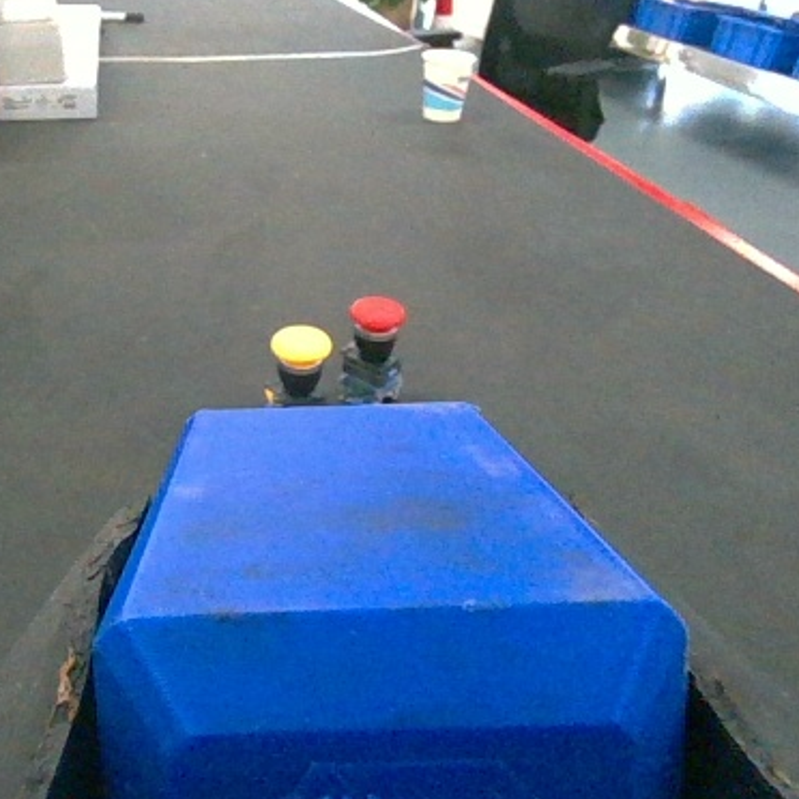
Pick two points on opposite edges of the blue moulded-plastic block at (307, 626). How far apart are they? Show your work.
Physical size ≈ 4.8 cm
Endpoints: (99, 626), (684, 626)
Size in pixels = 684 - 99 = 585 px
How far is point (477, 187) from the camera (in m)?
1.030
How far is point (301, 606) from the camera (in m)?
0.067
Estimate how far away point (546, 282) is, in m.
0.830
